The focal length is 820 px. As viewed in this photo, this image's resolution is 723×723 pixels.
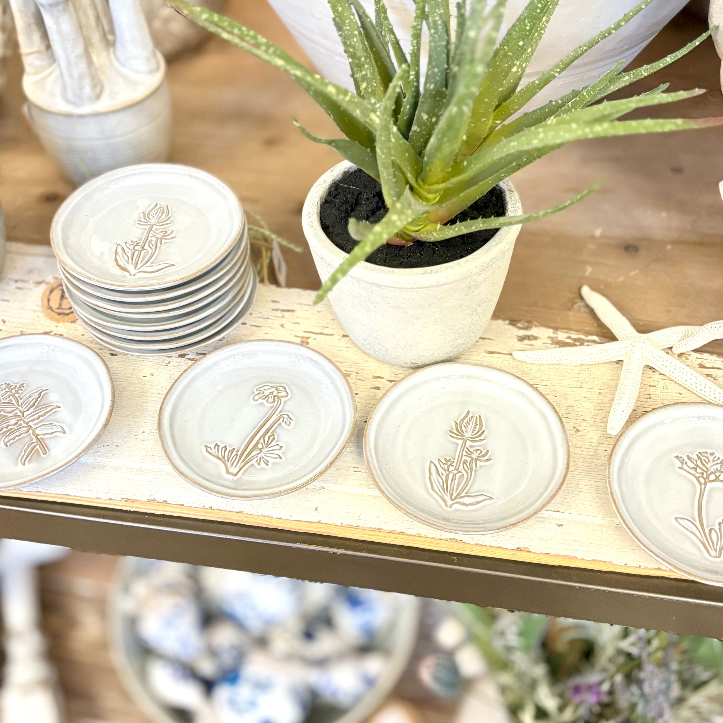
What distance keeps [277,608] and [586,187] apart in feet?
1.87

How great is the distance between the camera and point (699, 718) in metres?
0.68

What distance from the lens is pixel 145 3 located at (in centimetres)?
78

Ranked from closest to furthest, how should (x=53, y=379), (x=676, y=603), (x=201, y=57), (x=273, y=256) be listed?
(x=676, y=603) → (x=53, y=379) → (x=273, y=256) → (x=201, y=57)

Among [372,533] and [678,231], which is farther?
[678,231]

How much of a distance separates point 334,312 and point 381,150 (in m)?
0.20

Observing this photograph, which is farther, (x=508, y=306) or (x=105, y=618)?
(x=105, y=618)

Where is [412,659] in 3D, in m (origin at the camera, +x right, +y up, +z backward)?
(0.06, -0.35, -0.95)

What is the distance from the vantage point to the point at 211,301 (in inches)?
22.7

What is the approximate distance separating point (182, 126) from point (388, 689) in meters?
0.64

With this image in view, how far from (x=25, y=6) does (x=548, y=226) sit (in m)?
0.46

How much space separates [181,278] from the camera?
0.55 metres

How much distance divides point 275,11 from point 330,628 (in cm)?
68

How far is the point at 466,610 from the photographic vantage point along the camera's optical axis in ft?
2.60

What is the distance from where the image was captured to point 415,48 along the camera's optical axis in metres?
0.46

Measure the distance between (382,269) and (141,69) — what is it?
313mm

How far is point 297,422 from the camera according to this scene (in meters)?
0.55

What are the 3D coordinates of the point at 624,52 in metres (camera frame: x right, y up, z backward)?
(0.20, 0.24, -0.63)

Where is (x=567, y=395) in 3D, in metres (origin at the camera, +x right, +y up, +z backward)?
(0.14, -0.02, -0.57)

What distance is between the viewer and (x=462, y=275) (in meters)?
0.50

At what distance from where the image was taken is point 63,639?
39.5 inches

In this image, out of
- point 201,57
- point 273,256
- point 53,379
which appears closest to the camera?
point 53,379
